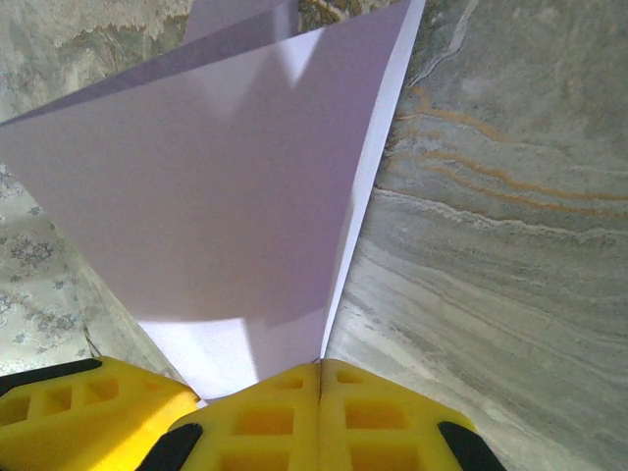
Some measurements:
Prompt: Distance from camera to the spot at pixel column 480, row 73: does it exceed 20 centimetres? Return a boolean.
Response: false

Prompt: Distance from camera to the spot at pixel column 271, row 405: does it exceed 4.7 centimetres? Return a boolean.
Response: true

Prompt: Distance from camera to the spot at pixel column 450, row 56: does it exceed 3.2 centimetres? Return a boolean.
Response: true

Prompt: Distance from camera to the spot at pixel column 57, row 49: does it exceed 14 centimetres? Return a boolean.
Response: true

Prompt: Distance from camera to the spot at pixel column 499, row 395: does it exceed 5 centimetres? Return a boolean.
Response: true

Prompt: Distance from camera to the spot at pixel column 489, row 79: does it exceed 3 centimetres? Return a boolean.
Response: true

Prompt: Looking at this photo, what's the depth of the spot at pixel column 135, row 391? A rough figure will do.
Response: about 13 centimetres

